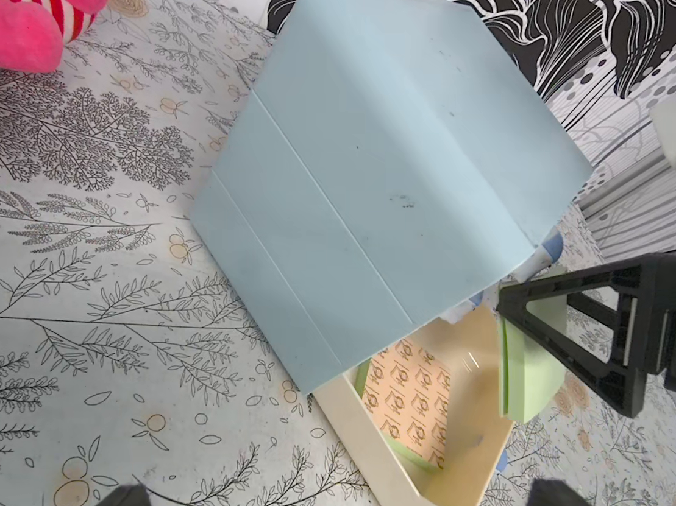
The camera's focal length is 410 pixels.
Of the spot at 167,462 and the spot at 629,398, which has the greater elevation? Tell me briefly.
The spot at 629,398 is higher.
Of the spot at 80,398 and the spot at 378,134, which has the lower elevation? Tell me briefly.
The spot at 80,398 is lower.
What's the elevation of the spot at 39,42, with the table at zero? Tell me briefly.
Its height is 2.4 inches.
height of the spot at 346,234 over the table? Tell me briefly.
It's 4.3 inches up.
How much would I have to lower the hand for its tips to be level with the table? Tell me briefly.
The tips are 5.4 inches up.
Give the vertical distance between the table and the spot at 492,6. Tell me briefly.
Its height is 5.4 inches.
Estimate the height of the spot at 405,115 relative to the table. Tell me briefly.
It's 6.3 inches up.
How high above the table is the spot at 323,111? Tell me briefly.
It's 5.3 inches up.
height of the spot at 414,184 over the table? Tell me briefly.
It's 5.9 inches up.
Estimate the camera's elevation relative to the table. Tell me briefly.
It's 8.9 inches up.
